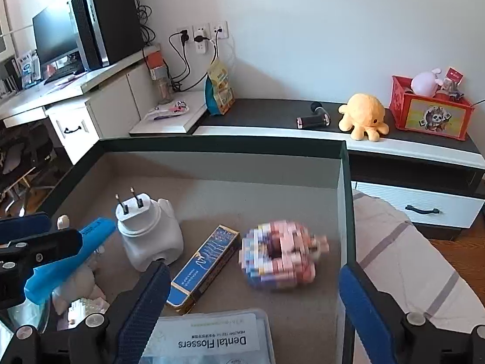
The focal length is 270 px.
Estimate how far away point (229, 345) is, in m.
0.131
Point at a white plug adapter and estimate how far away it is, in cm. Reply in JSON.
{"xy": [149, 229], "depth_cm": 18.7}
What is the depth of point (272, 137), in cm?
24.1
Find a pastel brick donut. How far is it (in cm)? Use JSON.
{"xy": [280, 260], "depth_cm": 17.8}
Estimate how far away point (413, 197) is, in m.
0.899
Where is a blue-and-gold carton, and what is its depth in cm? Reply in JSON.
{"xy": [201, 269], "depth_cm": 18.9}
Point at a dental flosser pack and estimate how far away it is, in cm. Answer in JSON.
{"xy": [206, 361], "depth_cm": 12.5}
